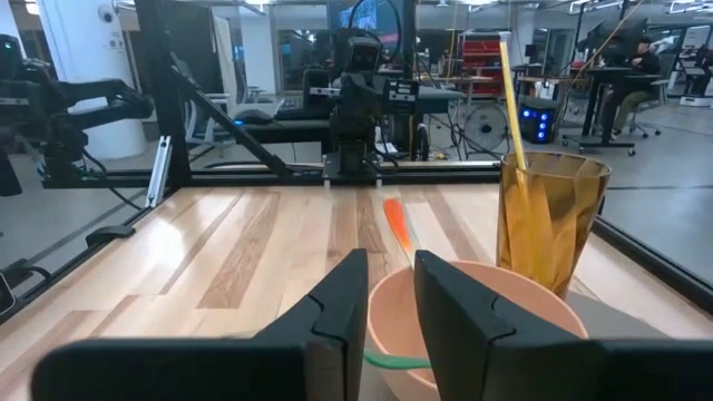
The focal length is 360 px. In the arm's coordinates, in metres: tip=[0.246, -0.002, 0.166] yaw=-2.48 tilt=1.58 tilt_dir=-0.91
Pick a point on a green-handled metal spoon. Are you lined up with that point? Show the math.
Green-handled metal spoon: pixel (390, 362)
Going straight down, the gripper lands: below the picture
Offset right in the picture ≈ 0.010 m
Offset up in the picture ≈ 0.075 m
Picture right, in the arm's axes = (cos(yaw), sin(yaw)) = (cos(-2.48), sin(-2.48)) = (-0.789, -0.614)
Picture up, in the arm's axes = (-sin(yaw), cos(yaw)) = (0.614, -0.789)
Move = offset right * picture right + offset up * picture up = 0.010 * (-0.789, -0.614) + 0.075 * (0.614, -0.789) = (0.038, -0.065) m
Goal = tip + move = (0.246, -0.002) + (0.038, -0.065) = (0.284, -0.067) m
Length of the move = sqrt(0.038^2 + (-0.065)^2) = 0.075 m
Lined up (within 0.02 m)? 0.075 >= 0.02, so no
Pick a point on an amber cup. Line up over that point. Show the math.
Amber cup: pixel (550, 193)
Going straight down, the gripper lands: below the picture
Offset right in the picture ≈ 0.146 m
Offset up in the picture ≈ 0.181 m
Picture right, in the arm's axes = (cos(yaw), sin(yaw)) = (cos(-2.48), sin(-2.48)) = (-0.789, -0.614)
Picture up, in the arm's axes = (-sin(yaw), cos(yaw)) = (0.614, -0.789)
Move = offset right * picture right + offset up * picture up = 0.146 * (-0.789, -0.614) + 0.181 * (0.614, -0.789) = (-0.004, -0.232) m
Goal = tip + move = (0.246, -0.002) + (-0.004, -0.232) = (0.242, -0.234) m
Length of the move = sqrt((-0.004)^2 + (-0.232)^2) = 0.232 m
Lined up to begin with (within 0.02 m)? 0.232 >= 0.02, so no
